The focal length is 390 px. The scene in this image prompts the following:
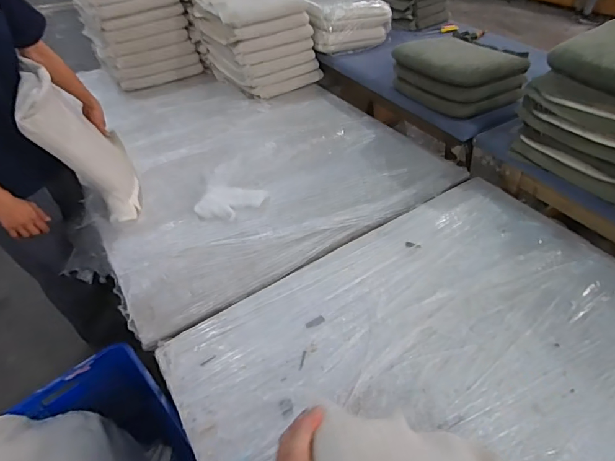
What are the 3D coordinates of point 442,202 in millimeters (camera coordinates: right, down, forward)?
(476, -99, 1310)

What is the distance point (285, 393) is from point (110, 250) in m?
0.750

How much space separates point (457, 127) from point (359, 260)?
0.693 meters

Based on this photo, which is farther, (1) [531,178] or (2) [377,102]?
(2) [377,102]

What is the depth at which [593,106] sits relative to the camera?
998 mm

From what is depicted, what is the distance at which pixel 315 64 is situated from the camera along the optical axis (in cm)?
206.5

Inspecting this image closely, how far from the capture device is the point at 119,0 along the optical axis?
6.334 ft

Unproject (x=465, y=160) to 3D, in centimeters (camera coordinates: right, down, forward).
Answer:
(62.1, -27.6, 145.5)

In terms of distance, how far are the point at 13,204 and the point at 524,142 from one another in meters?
1.578

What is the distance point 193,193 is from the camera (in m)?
1.464

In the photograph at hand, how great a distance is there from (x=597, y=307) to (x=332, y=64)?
1602mm

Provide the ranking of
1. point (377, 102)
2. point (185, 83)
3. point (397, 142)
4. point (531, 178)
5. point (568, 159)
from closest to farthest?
point (568, 159) → point (531, 178) → point (397, 142) → point (185, 83) → point (377, 102)

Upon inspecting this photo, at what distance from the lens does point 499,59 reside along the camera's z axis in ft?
4.597

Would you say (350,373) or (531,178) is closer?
(350,373)

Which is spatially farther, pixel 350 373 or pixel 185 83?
pixel 185 83

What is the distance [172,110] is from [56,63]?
21.78 inches

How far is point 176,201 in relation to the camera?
1.444 meters

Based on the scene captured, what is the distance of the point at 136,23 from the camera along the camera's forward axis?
202.0 cm

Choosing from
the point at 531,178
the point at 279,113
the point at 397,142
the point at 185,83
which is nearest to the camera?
the point at 531,178

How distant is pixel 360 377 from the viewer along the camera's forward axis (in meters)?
0.892

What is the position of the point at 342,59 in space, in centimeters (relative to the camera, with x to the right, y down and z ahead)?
(18.3, -85.8, 192.0)

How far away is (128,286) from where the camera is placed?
46.33 inches

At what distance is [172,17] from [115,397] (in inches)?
69.50
